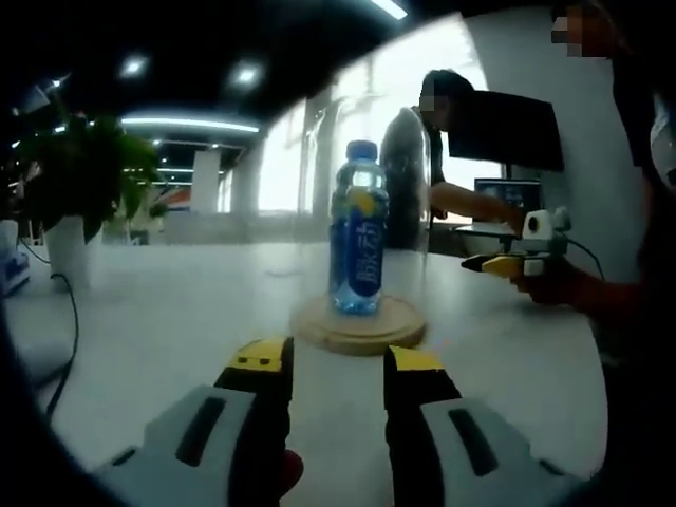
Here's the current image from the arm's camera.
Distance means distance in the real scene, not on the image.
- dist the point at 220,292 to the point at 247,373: 33.1 centimeters
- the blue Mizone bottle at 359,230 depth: 24.5 centimeters
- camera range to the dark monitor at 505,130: 71.5 centimeters
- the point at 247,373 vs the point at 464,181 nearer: the point at 247,373
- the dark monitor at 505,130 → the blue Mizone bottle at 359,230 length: 99.6 centimeters
